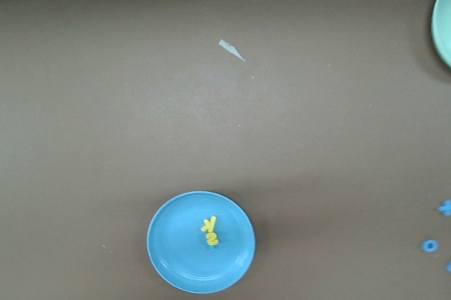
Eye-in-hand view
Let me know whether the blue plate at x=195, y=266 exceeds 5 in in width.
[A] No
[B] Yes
B
